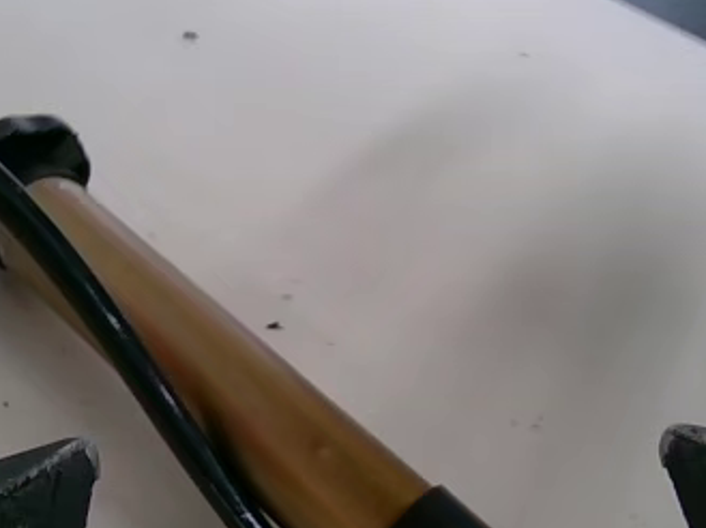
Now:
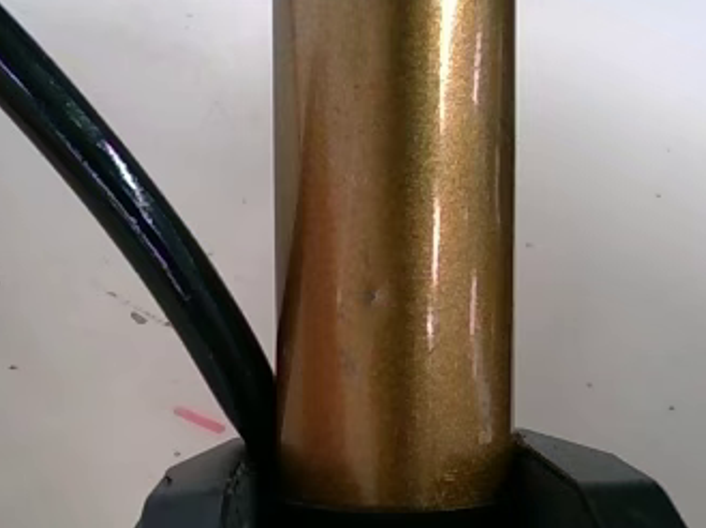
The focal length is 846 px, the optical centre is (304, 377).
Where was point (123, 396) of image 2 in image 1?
hidden
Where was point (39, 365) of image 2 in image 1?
hidden
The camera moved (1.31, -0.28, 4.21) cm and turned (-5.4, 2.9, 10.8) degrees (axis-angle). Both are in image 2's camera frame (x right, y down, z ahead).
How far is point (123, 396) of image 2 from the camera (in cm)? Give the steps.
In image 1: hidden, so can't triangulate
Depth by eye ≈ 17.4 cm
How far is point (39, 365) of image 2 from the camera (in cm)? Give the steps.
In image 1: hidden, so can't triangulate
Depth by eye ≈ 17.6 cm
